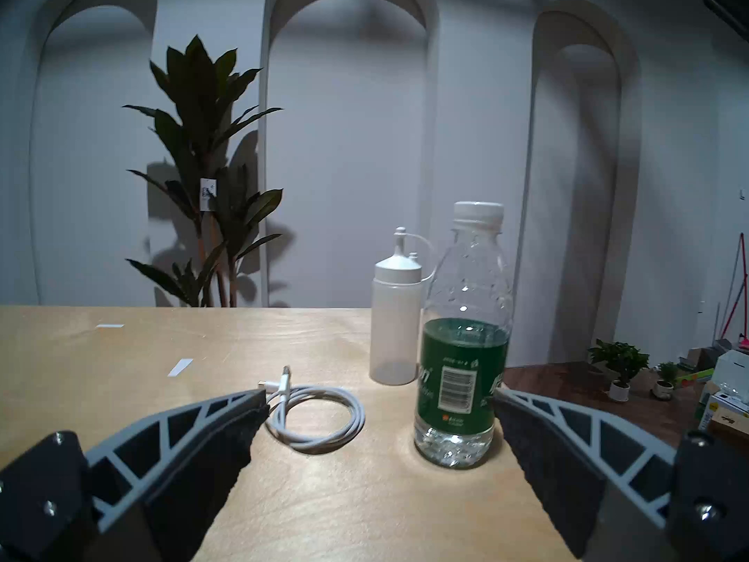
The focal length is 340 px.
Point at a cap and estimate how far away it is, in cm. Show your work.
Location: (471, 213)
Edges: (454, 213), (502, 218)
Size in the image = √((502 - 454)² + (218 - 213)²) = 48 px
Physical size ≈ 3.1 cm
Distance = focal length · physical size / size in the image = 340 · 3.1 / 48 = 22.0 cm
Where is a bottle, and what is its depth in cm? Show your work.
Location: (468, 309)
Edges: (455, 467), (477, 201)
Size in the image = √((477 - 455)² + (467 - 201)²) = 267 px
Physical size ≈ 18.4 cm
Distance = focal length · physical size / size in the image = 340 · 18.4 / 267 = 23.4 cm
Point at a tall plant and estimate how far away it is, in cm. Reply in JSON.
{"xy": [202, 86], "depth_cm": 107.0}
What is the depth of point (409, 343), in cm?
35.2
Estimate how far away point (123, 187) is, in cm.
147.6
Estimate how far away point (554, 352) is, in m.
2.211
